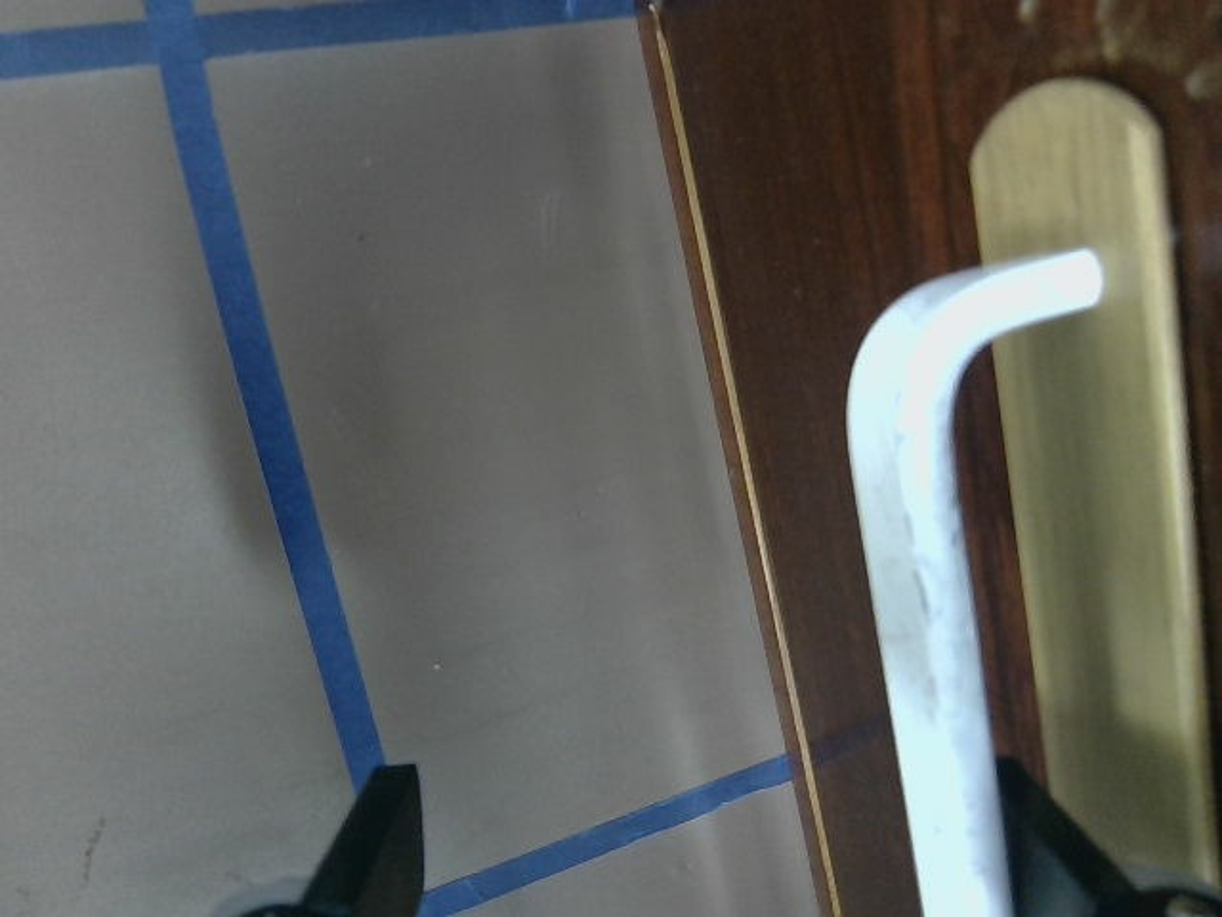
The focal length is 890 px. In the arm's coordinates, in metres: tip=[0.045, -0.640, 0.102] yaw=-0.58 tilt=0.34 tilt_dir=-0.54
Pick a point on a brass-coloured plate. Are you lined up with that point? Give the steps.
Brass-coloured plate: pixel (1066, 163)
Going straight down, the gripper lands at: (543, 629)
Offset right in the image ≈ 0.039 m
Offset up in the image ≈ 0.101 m
Image right, in the arm's axes = (cos(yaw), sin(yaw)) = (cos(-0.58), sin(-0.58)) = (0.836, -0.548)
Image up, in the arm's axes = (-sin(yaw), cos(yaw)) = (0.548, 0.836)
Move = offset right · image right + offset up · image up = 0.039 · (0.836, -0.548) + 0.101 · (0.548, 0.836) = (0.088, 0.063) m
Target = tip + move = (0.045, -0.640) + (0.088, 0.063) = (0.133, -0.577) m
Length of the move = √(0.088² + 0.063²) = 0.108 m
Lined up (within 0.02 m)? 0.108 ≥ 0.02, so no
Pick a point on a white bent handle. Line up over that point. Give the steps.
White bent handle: pixel (919, 348)
Going straight down, the gripper lands at: (543, 629)
Offset right in the image ≈ 0.014 m
Offset up in the image ≈ 0.076 m
Image right, in the arm's axes = (cos(yaw), sin(yaw)) = (cos(-0.58), sin(-0.58)) = (0.836, -0.548)
Image up, in the arm's axes = (-sin(yaw), cos(yaw)) = (0.548, 0.836)
Move = offset right · image right + offset up · image up = 0.014 · (0.836, -0.548) + 0.076 · (0.548, 0.836) = (0.053, 0.056) m
Target = tip + move = (0.045, -0.640) + (0.053, 0.056) = (0.098, -0.584) m
Length of the move = √(0.053² + 0.056²) = 0.077 m
Lined up before the move (within 0.02 m)? 0.077 ≥ 0.02, so no
